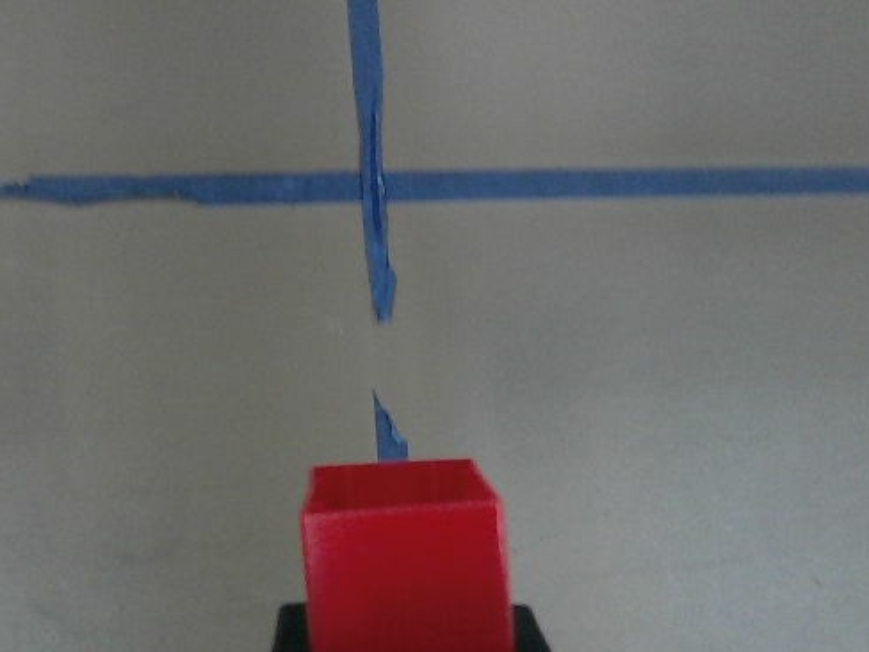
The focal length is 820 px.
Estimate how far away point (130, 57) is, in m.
0.251
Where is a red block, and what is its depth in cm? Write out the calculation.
Pixel: (405, 551)
Edge pixels: (309, 608), (508, 593)
Apparent span = √((508 - 309)² + (608 - 593)²) = 200 px
Actual span ≈ 3.1 cm
Depth = focal length × actual span / apparent span = 820 × 3.1 / 200 = 12.7 cm
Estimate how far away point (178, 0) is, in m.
0.254
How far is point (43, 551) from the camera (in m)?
0.245
